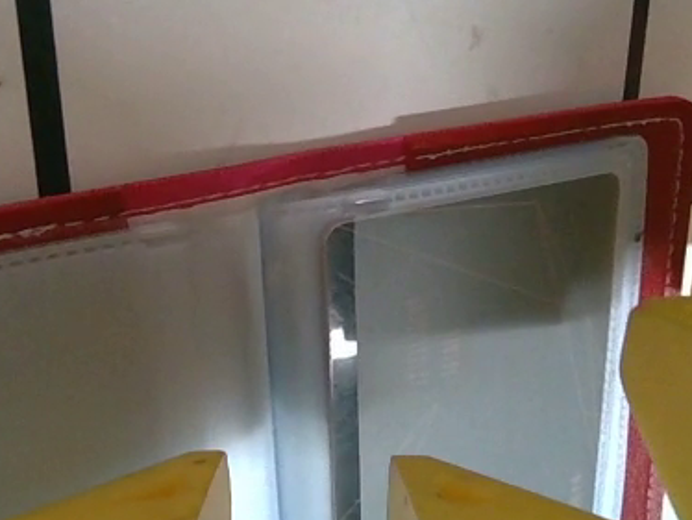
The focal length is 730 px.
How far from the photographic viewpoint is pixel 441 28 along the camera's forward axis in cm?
10.9

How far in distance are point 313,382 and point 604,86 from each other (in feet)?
0.237

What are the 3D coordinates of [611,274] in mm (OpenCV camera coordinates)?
(47, 2, 133)

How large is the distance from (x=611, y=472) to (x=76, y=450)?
0.107 m

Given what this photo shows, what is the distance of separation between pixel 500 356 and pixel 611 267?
26mm

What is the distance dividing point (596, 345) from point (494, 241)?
0.115ft

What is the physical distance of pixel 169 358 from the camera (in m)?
0.098

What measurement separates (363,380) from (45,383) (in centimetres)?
4.6

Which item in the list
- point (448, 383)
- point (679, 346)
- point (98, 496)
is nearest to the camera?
point (98, 496)

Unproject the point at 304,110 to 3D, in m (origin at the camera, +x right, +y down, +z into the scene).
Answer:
(-0.006, -0.021, 0.102)

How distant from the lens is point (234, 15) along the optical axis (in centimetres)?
9.3

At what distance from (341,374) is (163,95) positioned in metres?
0.048

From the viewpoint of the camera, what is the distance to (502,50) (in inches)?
4.55

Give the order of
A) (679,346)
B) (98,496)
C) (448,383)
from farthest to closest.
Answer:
(448,383) → (679,346) → (98,496)

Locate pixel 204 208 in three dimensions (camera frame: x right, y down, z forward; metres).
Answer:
(-0.019, -0.007, 0.096)

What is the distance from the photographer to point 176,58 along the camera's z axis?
0.298 feet

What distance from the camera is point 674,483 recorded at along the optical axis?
0.104m

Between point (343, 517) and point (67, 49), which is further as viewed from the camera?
point (343, 517)

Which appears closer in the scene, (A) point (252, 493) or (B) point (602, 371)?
(A) point (252, 493)

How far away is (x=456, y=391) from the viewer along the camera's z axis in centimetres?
12.3

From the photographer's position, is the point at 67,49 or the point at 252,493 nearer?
the point at 67,49

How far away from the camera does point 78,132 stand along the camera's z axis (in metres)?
0.088

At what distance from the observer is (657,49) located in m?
0.132
